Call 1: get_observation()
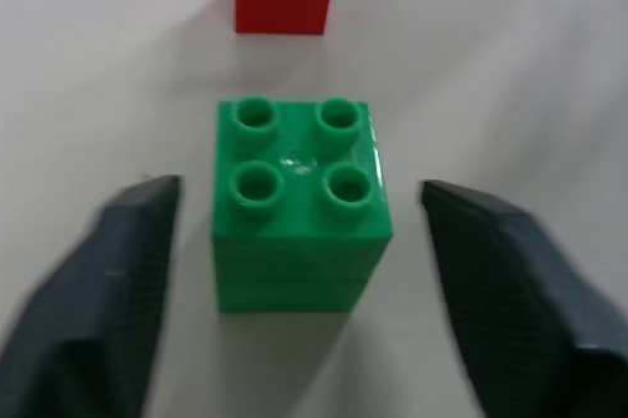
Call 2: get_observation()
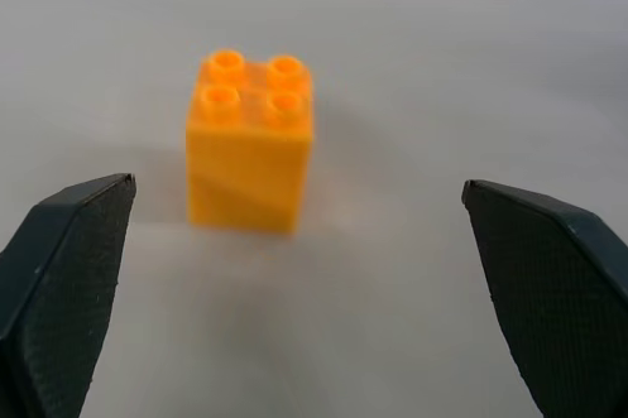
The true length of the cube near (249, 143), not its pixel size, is 52 mm.
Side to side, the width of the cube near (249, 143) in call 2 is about 33 mm.
